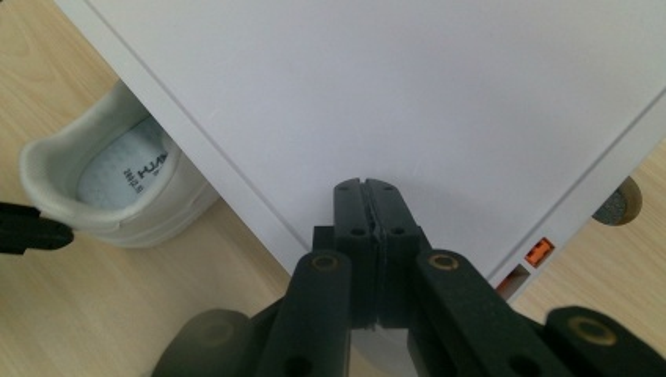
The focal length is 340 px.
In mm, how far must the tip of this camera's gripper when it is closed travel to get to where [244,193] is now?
39

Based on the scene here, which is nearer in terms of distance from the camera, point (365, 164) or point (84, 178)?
point (365, 164)

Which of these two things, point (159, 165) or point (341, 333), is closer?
point (341, 333)

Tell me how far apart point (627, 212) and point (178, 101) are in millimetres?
346

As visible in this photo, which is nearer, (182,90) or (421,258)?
(421,258)

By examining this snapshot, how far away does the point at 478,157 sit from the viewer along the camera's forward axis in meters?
0.117

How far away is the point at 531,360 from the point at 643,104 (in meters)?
0.123

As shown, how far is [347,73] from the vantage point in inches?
4.93

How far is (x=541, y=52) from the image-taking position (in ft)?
0.407

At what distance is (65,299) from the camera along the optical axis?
0.276m

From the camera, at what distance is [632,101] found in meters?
0.119

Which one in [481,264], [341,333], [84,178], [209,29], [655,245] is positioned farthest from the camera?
[655,245]

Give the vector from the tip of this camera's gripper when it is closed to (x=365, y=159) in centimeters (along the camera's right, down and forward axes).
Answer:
(0.3, -1.9, 0.6)

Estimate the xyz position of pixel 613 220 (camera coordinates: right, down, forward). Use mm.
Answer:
(233, 26, 280)

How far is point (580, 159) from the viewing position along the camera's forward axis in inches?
4.56

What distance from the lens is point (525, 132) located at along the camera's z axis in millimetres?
118

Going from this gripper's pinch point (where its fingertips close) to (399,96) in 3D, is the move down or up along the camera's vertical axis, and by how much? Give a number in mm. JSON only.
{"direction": "up", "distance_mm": 42}

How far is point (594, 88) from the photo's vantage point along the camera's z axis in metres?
0.121

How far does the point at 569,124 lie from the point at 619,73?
2.8 cm

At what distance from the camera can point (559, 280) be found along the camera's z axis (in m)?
0.267

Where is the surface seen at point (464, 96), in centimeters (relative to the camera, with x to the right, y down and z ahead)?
(4.7, -3.3, 12.2)

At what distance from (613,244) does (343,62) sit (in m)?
0.281

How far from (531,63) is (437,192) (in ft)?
0.198

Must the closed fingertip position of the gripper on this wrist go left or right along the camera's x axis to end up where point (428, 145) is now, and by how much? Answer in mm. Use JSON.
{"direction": "right", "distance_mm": 24}

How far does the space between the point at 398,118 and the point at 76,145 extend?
0.225m

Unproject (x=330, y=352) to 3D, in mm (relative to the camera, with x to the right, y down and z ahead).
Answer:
(0, 23, 48)

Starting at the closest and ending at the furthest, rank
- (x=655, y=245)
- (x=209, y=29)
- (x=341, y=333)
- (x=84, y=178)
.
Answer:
(x=341, y=333) → (x=209, y=29) → (x=84, y=178) → (x=655, y=245)
